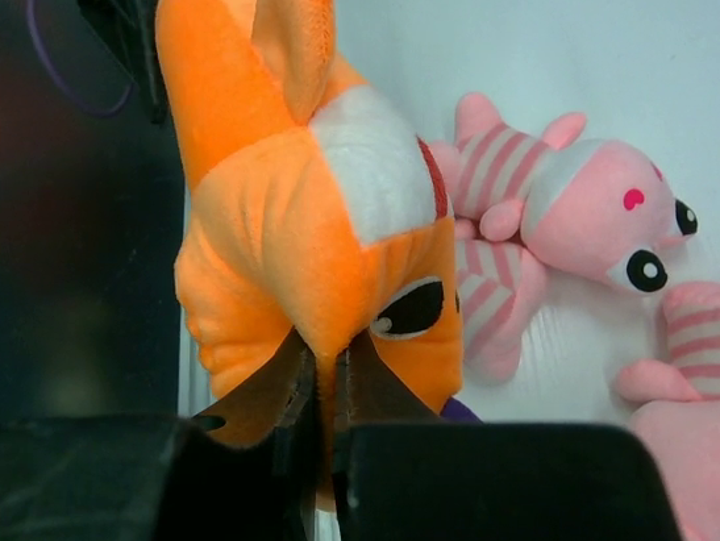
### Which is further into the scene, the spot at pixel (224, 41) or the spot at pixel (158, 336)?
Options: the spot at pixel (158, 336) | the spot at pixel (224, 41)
the spot at pixel (158, 336)

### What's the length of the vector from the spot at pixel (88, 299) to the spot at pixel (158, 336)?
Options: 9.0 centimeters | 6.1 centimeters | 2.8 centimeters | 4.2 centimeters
9.0 centimeters

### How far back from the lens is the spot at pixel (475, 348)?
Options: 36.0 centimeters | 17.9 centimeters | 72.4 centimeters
36.0 centimeters

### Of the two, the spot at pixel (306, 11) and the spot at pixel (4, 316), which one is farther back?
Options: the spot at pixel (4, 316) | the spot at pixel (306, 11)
the spot at pixel (4, 316)

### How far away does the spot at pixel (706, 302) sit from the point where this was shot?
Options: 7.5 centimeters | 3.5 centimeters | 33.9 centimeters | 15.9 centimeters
33.9 centimeters

